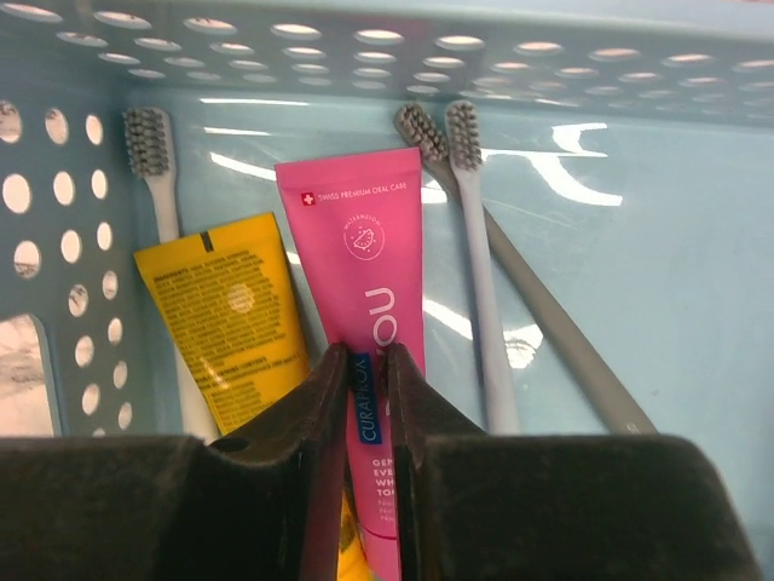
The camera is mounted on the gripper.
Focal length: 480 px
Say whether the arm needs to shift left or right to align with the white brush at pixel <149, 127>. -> Left!
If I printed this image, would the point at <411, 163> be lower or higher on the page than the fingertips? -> The point at <411, 163> is higher in the image.
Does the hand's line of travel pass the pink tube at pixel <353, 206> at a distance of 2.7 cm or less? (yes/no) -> No.
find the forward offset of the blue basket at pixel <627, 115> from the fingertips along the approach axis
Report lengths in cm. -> Roughly 6.3 cm.
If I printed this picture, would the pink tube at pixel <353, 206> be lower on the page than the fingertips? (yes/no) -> No.
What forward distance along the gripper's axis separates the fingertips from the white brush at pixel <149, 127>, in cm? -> That'd be 4.4 cm.
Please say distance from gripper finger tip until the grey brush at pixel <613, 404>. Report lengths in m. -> The grey brush at pixel <613, 404> is 0.099 m away.
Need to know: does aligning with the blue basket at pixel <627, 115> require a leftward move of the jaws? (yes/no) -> No.
